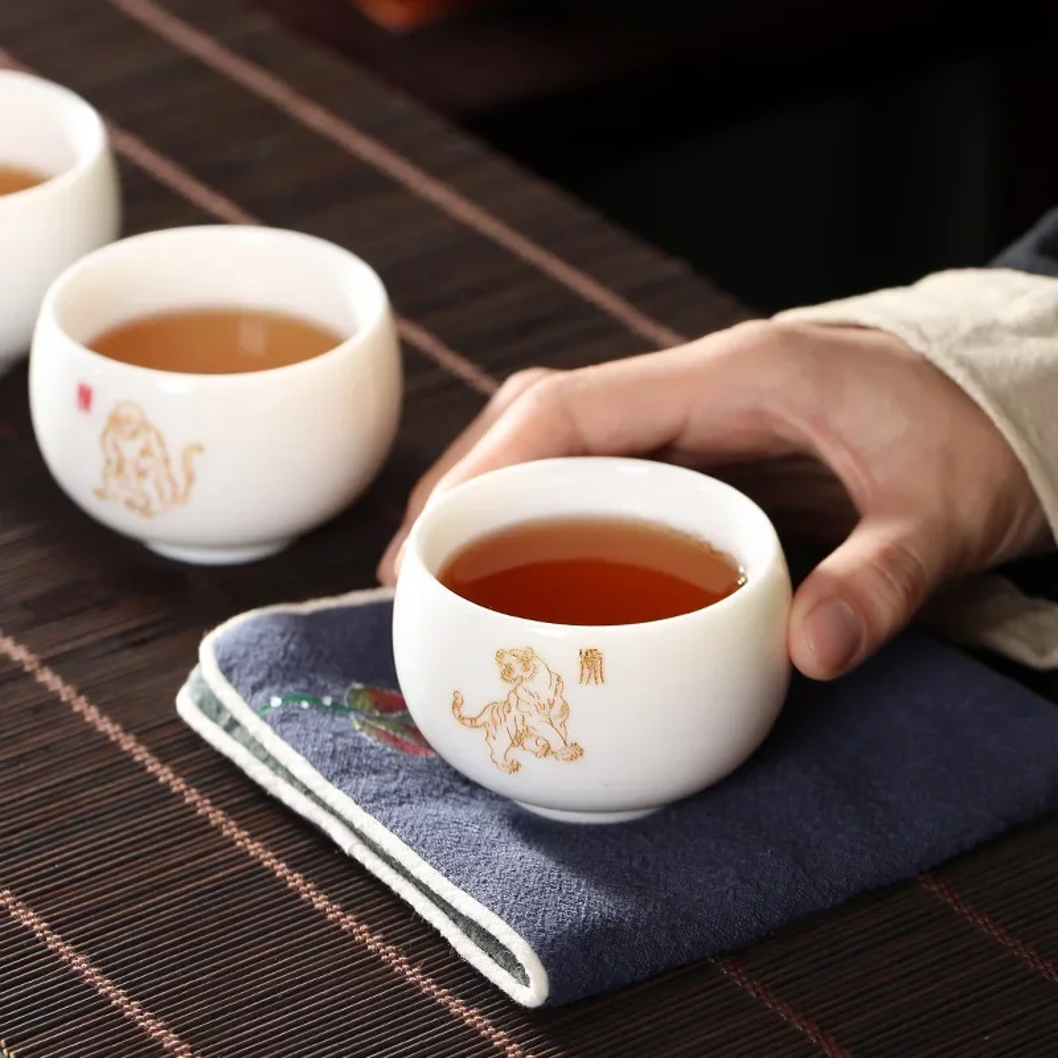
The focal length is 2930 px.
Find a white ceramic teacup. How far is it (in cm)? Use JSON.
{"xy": [591, 676], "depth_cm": 50.2}
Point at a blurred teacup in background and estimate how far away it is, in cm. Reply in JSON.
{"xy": [214, 386], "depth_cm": 57.0}
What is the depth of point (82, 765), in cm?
54.3
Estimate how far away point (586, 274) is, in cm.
70.6
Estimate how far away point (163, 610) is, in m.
0.585
